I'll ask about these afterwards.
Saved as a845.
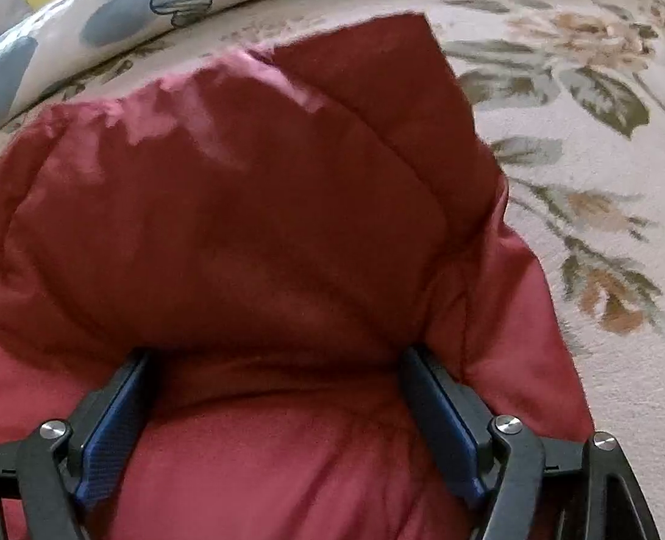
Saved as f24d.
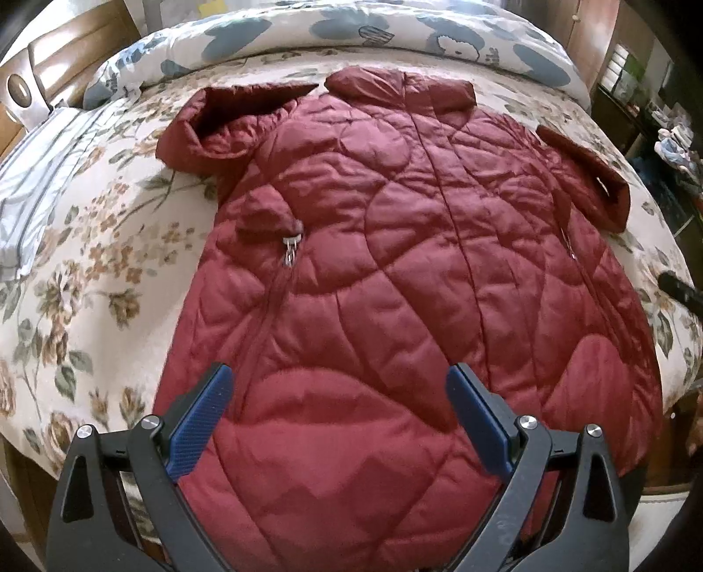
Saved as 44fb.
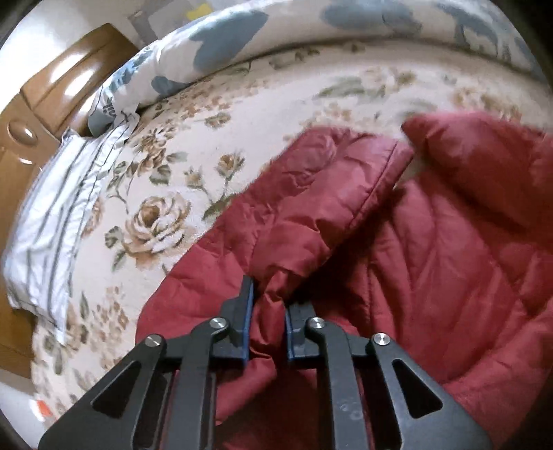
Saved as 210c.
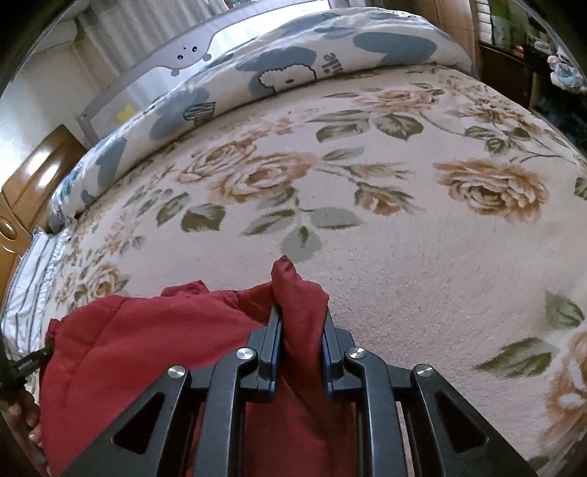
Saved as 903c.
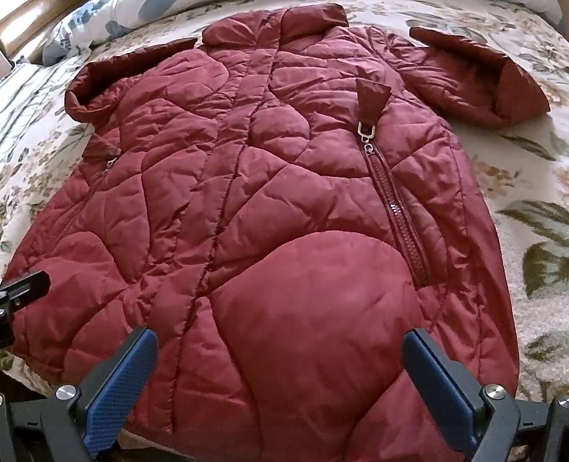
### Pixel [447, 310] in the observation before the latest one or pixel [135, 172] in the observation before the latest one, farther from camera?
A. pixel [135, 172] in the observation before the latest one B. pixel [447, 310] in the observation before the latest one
A.

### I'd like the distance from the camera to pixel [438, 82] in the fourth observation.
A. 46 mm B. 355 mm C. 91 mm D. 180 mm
B.

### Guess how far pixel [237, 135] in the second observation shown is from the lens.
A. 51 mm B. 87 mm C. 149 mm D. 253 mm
D.

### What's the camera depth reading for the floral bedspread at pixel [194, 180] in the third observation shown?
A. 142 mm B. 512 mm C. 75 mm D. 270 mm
D.

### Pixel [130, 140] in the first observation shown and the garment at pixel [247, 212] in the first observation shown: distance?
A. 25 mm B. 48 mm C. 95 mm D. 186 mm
B.

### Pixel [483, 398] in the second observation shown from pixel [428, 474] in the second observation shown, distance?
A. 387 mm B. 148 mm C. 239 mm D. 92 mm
D.

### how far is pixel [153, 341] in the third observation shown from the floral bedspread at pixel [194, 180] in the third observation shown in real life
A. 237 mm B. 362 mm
A.

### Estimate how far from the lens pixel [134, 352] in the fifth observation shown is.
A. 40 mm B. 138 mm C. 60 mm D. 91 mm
D.

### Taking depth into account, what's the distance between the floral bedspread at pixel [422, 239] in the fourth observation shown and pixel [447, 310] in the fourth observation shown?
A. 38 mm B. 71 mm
B.

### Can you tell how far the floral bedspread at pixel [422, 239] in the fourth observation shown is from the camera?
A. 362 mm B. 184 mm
B.

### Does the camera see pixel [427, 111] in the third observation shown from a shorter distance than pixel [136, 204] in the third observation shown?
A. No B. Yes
B.

